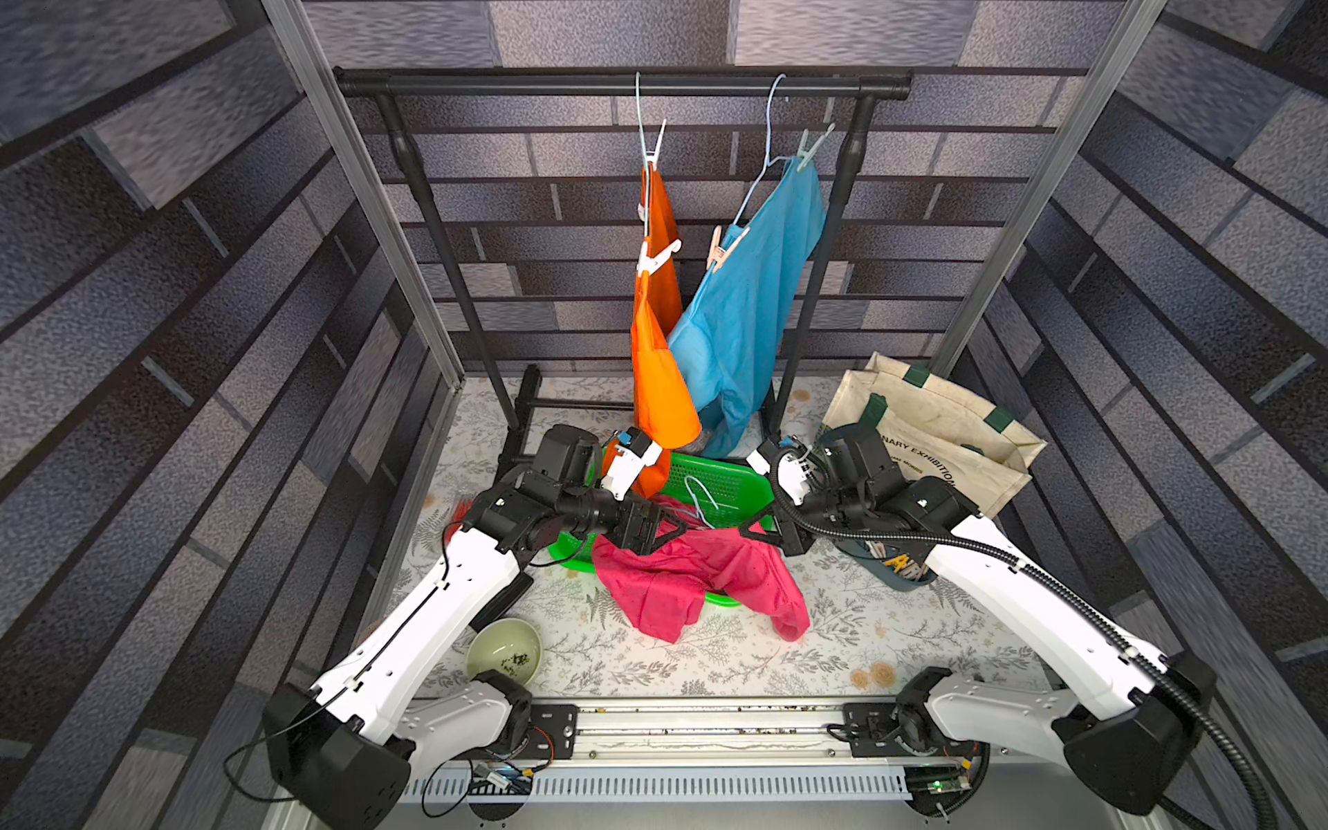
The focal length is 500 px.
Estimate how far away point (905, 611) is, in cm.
87.7
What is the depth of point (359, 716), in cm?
39.1
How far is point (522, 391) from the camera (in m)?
1.166
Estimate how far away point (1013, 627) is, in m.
0.469
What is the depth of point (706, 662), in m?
0.825
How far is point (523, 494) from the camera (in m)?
0.573
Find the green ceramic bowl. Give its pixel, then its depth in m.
(499, 647), 0.817 m
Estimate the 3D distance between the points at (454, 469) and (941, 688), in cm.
94.8
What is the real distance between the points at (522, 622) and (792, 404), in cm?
74.3
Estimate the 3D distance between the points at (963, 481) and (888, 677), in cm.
34.6
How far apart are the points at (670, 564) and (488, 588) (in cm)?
46.1
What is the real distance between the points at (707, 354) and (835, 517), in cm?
26.2
